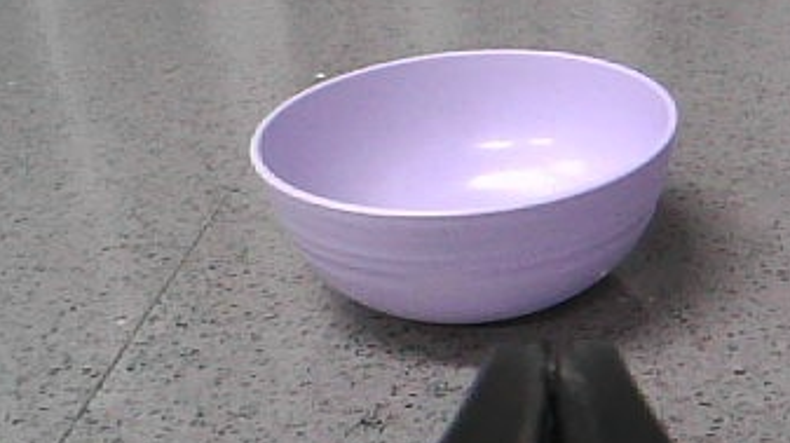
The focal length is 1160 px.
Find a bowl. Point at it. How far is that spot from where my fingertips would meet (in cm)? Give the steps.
Where the fingertips would meet: pixel (554, 428), depth ≈ 12.0 cm
Bowl: pixel (458, 186), depth ≈ 41.5 cm
Forward = object depth − fingertip depth = 41.5 − 12.0 = 29.5 cm
Right of the fingertips ≈ -3.4 cm
Down from the fingertips ≈ -1.3 cm
Straight-line distance = √(forward² + right² + down²) = √(29.5² + (-3.4)² + (-1.3)²) = 29.7 cm
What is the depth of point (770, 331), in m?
0.35
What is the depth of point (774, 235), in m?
0.40
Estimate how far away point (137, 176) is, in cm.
48.1
